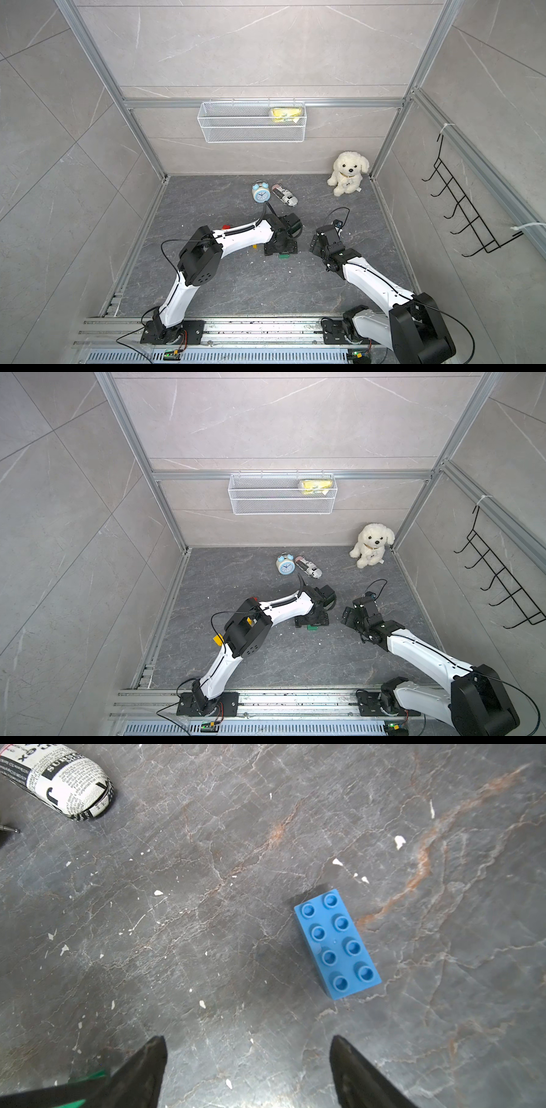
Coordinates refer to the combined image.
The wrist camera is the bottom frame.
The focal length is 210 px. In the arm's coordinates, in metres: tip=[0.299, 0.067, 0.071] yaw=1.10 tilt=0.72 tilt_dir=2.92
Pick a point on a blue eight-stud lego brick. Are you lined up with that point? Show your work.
Blue eight-stud lego brick: at (338, 945)
Spot straight below the gripper: (269, 1021)
Gap right in the picture ≈ 0.049 m
Gap up in the picture ≈ 0.050 m
Picture right, in the arm's axes = (cos(yaw), sin(yaw)) = (cos(1.10), sin(1.10)) = (0.454, 0.891)
Picture up, in the arm's axes = (-sin(yaw), cos(yaw)) = (-0.891, 0.454)
Move = gap right × picture right + gap up × picture up = 0.049 × (0.454, 0.891) + 0.050 × (-0.891, 0.454) = (-0.022, 0.066) m
Goal = tip + move = (0.299, 0.067) + (-0.022, 0.066) = (0.277, 0.133) m
Length of the move = √((-0.022)² + 0.066²) = 0.070 m
Lined up (within 0.02 m)? 0.070 ≥ 0.02, so no
